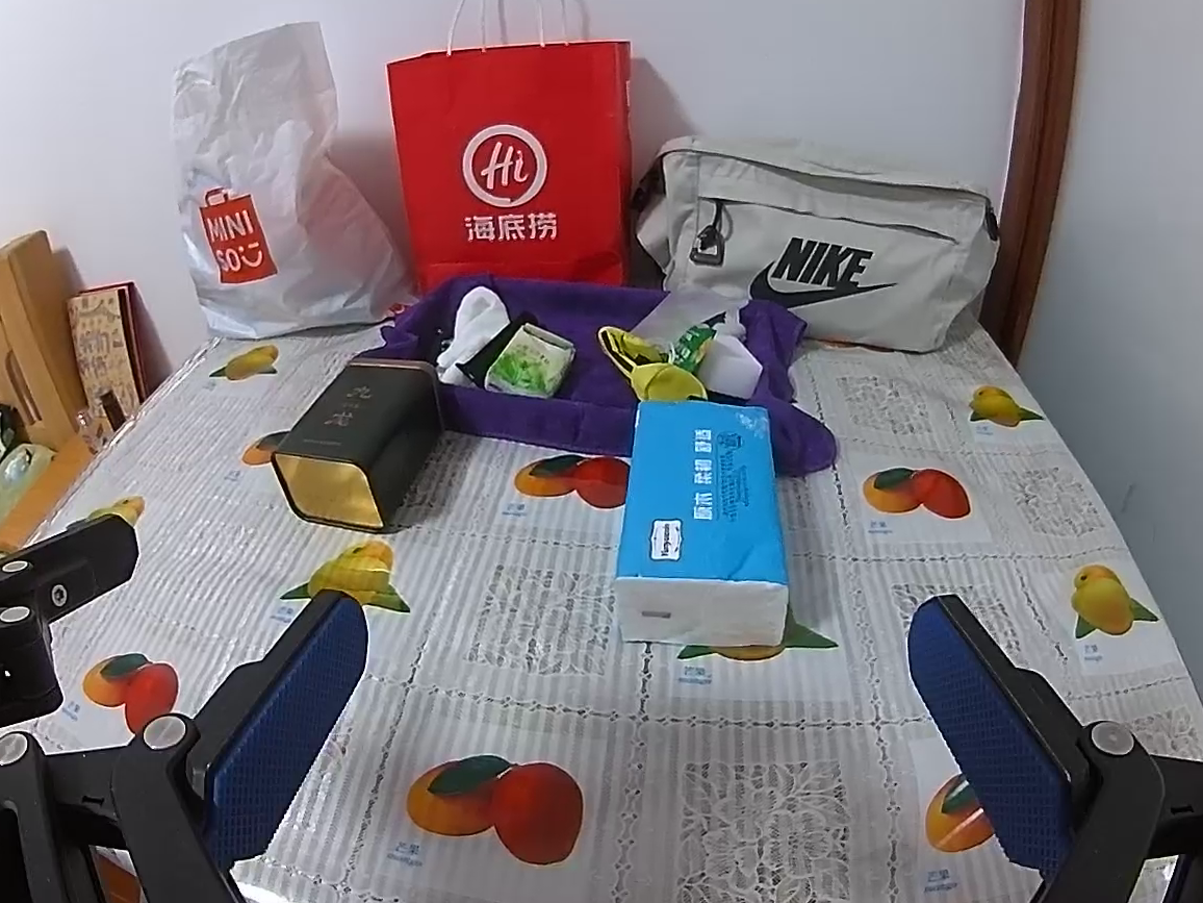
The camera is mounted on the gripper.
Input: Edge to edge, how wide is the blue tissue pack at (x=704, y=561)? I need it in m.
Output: 0.083 m
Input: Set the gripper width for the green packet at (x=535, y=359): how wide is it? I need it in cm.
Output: 5.6 cm
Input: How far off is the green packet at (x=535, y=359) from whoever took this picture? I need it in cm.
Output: 51.8 cm
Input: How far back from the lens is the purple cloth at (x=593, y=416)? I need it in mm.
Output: 457 mm
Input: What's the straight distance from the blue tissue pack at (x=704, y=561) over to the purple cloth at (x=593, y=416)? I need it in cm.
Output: 17.3 cm
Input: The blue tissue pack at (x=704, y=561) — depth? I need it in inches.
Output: 12.3 in
